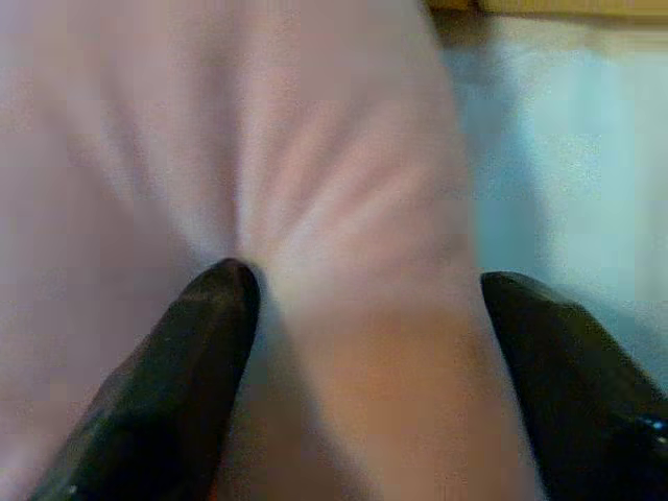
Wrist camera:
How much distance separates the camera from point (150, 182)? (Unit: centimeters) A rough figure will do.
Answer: Depth: 9 cm.
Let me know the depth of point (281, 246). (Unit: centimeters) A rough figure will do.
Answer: About 9 cm from the camera.
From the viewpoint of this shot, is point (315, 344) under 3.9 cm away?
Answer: No.
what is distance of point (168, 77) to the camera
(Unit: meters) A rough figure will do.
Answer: Around 0.09 m.
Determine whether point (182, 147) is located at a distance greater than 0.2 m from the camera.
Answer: No.
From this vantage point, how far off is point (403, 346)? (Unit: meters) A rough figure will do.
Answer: 0.08 m, roughly.
